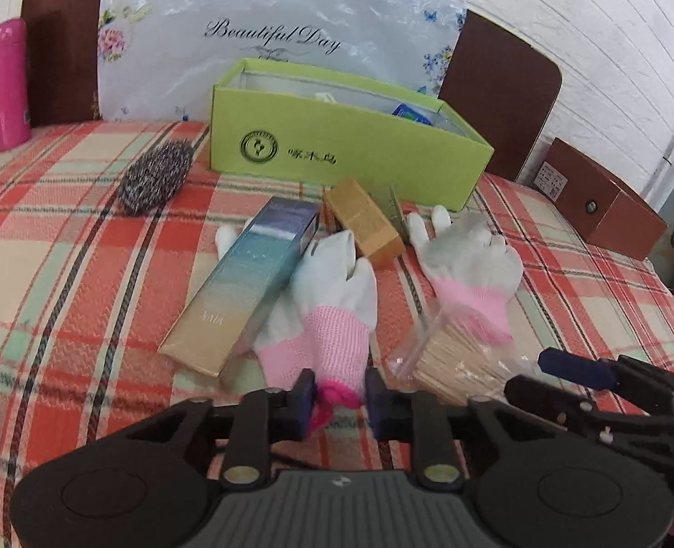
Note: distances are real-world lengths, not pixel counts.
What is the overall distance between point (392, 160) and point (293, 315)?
19.8 cm

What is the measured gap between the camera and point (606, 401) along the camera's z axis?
22.3cm

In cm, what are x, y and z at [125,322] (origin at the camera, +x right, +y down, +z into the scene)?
(-12.9, 2.8, 17.6)

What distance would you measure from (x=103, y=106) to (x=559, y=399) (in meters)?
0.581

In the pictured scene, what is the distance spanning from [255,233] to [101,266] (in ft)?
0.383

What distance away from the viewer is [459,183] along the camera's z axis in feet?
1.110

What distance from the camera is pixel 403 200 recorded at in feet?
1.159

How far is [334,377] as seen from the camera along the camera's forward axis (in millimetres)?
133

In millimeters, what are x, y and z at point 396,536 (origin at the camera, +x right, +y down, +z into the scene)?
(9, 42, 41)

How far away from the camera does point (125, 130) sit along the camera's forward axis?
34.4 cm

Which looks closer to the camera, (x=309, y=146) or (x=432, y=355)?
(x=432, y=355)

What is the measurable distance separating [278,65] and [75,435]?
42.8 cm

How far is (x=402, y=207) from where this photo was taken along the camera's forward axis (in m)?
0.345

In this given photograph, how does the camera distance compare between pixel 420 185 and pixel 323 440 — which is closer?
pixel 323 440

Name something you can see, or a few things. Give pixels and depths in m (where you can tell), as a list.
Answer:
- long teal-and-tan box [246, 281]: 0.187 m
- steel scourer [157, 176]: 0.235 m
- open green box [346, 144]: 0.300 m
- pink bottle [9, 85]
- gold box [366, 222]: 0.255 m
- brown box [606, 199]: 0.395 m

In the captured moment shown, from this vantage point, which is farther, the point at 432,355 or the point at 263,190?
the point at 263,190

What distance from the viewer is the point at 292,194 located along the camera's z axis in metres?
0.308

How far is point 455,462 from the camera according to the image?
0.197ft
